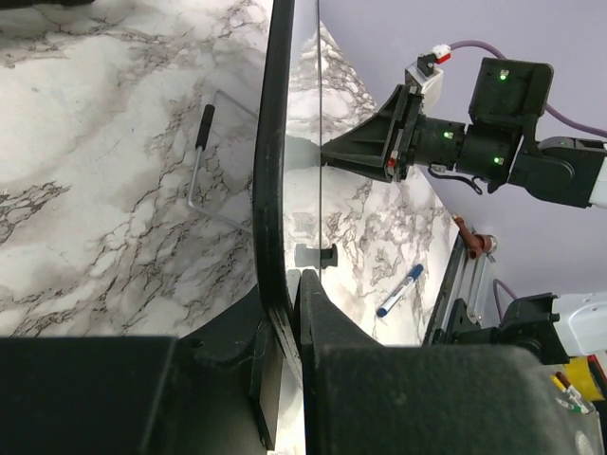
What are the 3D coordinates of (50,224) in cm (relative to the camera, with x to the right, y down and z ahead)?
(-17.4, -0.5, 25.1)

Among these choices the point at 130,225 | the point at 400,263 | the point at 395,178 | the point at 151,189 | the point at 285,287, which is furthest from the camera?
the point at 400,263

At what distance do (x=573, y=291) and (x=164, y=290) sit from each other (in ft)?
2.549

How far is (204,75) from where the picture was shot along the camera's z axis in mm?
407

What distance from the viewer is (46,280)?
23.7cm

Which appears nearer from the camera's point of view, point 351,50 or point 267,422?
point 267,422

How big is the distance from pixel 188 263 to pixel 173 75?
0.658ft

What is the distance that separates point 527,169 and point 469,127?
7.9cm

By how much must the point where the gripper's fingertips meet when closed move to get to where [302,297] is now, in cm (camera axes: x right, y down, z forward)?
(0.5, 0.1, -3.8)

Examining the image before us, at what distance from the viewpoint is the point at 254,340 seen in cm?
7.9

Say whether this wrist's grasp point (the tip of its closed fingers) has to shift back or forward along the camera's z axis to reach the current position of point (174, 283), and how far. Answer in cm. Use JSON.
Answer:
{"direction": "forward", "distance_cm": 14.6}

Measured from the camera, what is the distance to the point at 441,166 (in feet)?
1.414

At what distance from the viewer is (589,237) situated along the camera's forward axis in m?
0.665

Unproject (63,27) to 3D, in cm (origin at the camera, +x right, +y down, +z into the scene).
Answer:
(-20.6, -17.3, 31.1)

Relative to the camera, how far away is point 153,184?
1.035ft

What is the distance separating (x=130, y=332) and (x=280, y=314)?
0.209 metres

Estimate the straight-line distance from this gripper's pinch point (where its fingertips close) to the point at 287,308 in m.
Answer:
0.056

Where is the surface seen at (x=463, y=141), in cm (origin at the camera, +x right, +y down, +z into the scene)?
(17.6, -10.1, 41.3)

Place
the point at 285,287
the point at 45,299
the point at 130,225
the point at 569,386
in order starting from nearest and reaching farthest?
the point at 285,287 → the point at 45,299 → the point at 130,225 → the point at 569,386

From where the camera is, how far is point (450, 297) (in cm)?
60.4

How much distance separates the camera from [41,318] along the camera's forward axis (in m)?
0.228

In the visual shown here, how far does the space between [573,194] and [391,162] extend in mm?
182

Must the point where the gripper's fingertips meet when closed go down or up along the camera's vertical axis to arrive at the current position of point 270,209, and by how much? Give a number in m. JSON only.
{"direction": "up", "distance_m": 0.024}

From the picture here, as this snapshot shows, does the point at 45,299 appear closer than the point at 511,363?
No

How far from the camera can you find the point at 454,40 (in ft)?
1.998

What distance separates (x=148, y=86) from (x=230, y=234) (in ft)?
0.527

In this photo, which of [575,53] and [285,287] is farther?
[575,53]
